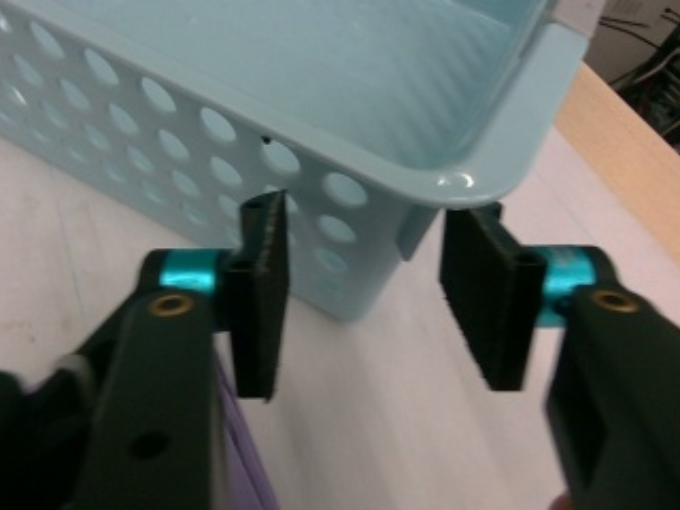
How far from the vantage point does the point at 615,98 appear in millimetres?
256

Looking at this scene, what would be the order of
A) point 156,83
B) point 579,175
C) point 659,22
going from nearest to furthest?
point 156,83, point 579,175, point 659,22

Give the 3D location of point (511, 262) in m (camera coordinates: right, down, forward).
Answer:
(0.029, 0.001, 0.080)

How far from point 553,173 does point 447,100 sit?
0.057m

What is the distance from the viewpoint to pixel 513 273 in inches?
3.13

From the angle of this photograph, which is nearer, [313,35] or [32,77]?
[32,77]

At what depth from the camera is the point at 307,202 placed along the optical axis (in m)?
0.105

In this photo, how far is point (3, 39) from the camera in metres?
0.119

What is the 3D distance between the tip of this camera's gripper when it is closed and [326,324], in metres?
0.039

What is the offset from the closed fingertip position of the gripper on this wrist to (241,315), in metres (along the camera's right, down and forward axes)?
(-0.023, 0.002, -0.032)

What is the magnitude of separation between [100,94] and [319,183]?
0.066 metres

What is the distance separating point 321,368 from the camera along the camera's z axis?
0.458 feet

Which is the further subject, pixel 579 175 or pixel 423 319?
pixel 579 175

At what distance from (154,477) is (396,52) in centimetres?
22.2

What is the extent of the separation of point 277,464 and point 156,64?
0.104 metres

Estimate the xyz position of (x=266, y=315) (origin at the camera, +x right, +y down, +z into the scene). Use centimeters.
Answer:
(-1.3, 1.1, 8.3)

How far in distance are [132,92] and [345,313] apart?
0.085m

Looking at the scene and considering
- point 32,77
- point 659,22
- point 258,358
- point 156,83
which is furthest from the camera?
point 659,22

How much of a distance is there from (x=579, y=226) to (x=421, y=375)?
0.093 metres

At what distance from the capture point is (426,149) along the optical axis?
0.194 metres

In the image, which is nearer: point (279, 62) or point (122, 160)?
point (122, 160)

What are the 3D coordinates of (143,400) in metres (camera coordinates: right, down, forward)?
(-0.024, 0.018, 0.055)

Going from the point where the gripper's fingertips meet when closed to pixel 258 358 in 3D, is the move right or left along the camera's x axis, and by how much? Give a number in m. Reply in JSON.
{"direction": "left", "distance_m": 0.021}

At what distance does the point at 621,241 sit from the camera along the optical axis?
18.3 cm

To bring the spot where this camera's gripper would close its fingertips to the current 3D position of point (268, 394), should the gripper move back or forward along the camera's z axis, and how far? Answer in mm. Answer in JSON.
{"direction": "back", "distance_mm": 24}

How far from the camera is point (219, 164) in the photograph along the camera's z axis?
11.3 centimetres

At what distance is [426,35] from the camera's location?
23.7 cm
